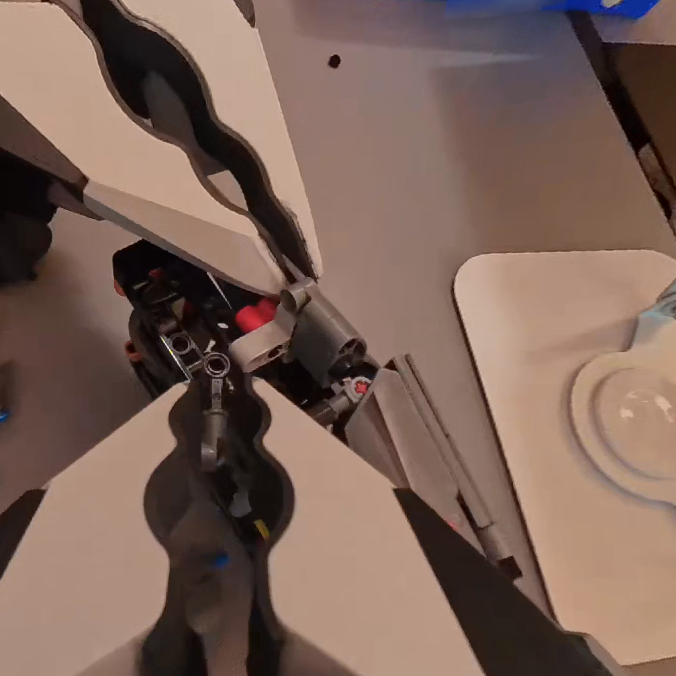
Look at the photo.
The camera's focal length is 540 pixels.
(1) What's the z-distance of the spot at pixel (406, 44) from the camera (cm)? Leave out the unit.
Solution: 43.9
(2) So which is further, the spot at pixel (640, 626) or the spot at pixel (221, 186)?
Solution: spot at pixel (221, 186)
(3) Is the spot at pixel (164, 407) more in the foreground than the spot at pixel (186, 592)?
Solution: yes
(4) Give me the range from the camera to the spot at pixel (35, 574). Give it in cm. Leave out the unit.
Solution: 6.5
